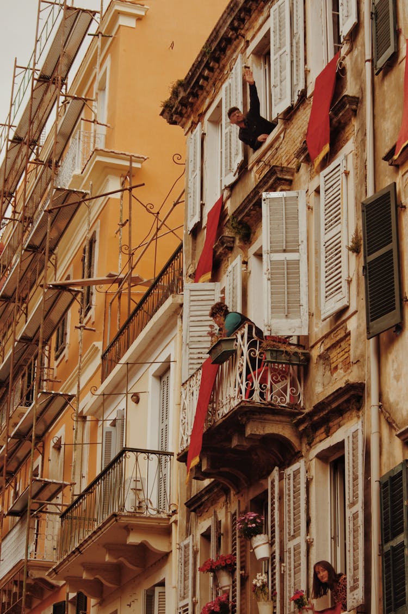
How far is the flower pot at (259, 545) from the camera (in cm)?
1498.4
